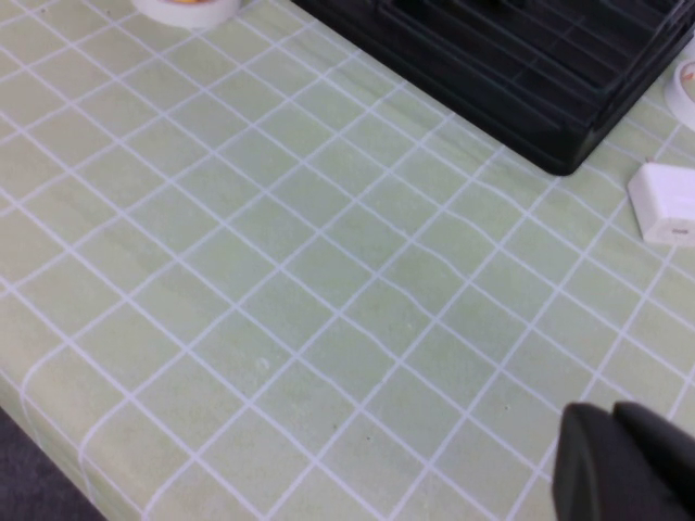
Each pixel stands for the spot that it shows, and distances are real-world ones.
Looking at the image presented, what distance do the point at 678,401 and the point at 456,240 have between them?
17.0cm

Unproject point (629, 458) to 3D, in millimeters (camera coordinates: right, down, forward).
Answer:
(40, 26, 95)

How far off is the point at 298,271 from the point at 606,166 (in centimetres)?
27.2

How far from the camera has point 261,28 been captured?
538 millimetres

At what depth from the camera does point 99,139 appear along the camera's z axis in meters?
0.45

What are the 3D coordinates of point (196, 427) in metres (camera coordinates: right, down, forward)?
(-0.079, 0.080, 0.349)

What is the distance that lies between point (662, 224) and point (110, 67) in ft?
1.35

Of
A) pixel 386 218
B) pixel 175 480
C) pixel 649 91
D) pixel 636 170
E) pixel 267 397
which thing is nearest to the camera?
pixel 175 480

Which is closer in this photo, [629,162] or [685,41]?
[629,162]

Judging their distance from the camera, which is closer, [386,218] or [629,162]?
[386,218]

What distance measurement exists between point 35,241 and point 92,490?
149mm

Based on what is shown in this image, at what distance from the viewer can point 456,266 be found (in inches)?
17.29

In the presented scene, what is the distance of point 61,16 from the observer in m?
0.50

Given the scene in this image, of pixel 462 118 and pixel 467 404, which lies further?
pixel 462 118

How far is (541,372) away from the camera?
1.330 ft

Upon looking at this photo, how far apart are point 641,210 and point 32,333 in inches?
16.34

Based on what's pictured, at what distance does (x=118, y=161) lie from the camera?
0.44 m

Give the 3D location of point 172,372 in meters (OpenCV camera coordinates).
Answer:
(-0.095, 0.054, 0.363)

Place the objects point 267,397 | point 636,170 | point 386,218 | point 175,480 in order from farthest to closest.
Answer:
point 636,170
point 386,218
point 267,397
point 175,480

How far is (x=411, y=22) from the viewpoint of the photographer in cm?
52.5

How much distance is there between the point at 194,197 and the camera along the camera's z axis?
1.419ft

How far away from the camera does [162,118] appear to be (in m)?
0.46

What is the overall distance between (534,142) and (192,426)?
32.5 cm
